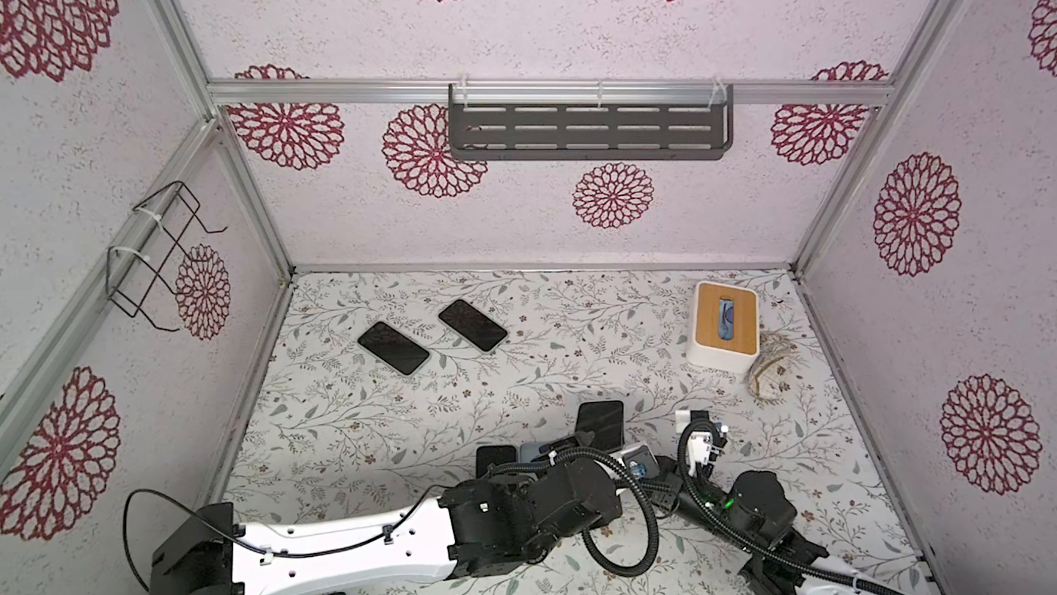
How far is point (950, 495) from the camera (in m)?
0.87
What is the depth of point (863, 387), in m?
1.09
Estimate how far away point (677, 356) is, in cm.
109.2
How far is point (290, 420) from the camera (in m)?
0.99
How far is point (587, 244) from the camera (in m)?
1.25
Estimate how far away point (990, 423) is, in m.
0.80
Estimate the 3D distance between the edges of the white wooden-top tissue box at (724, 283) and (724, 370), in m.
0.19
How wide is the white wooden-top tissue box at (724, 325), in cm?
14.4
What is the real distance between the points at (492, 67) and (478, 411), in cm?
60.3
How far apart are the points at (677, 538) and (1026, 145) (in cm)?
73.5
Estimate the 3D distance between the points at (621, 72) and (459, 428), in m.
0.69
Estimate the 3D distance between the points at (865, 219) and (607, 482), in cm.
87.3
